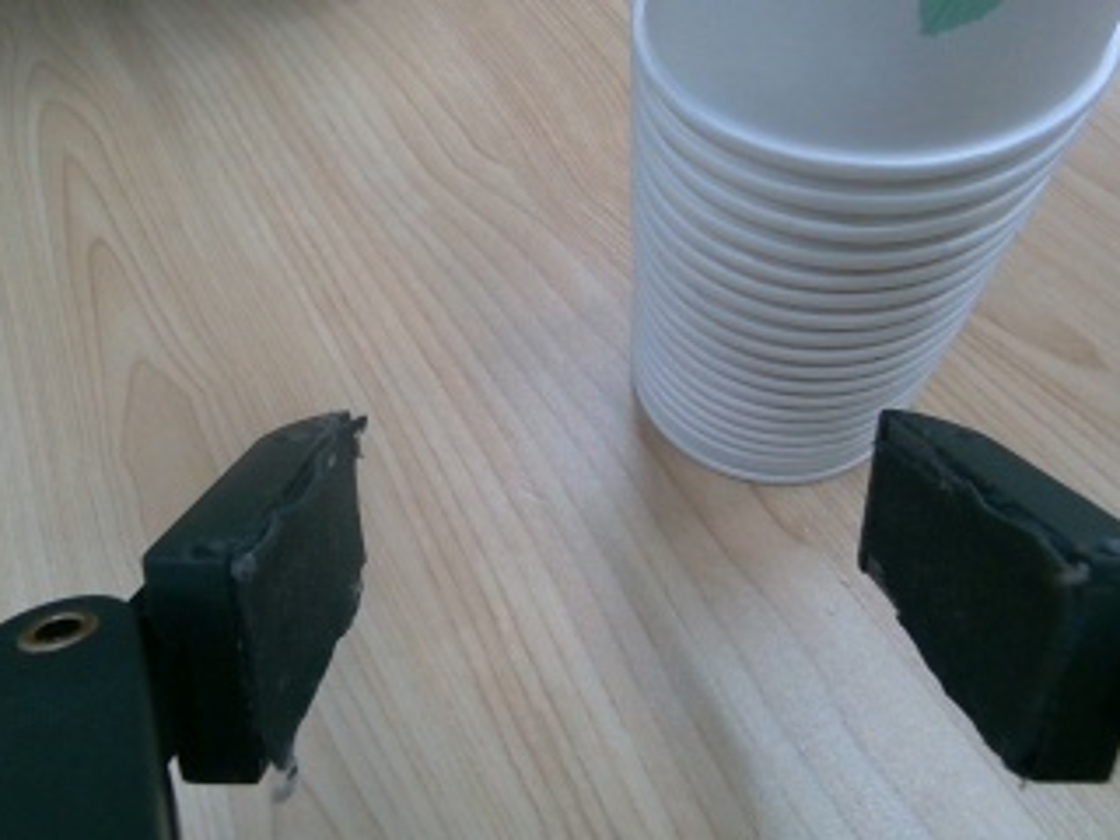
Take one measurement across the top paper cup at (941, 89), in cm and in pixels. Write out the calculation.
Actual size ≈ 6.0 cm
Opposite edges: (663, 89), (1100, 89)
Apparent size = 1100 - 663 = 437 px
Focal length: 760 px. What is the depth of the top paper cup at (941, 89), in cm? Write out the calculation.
Distance = focal length × actual size / apparent size = 760 × 6.0 / 437 = 10.4 cm
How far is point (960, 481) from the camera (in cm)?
8.1
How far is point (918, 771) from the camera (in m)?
0.154
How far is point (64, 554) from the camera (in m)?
0.198
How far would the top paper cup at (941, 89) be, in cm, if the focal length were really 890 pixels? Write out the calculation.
Distance = focal length × actual size / apparent size = 890 × 6.0 / 437 = 12.2 cm
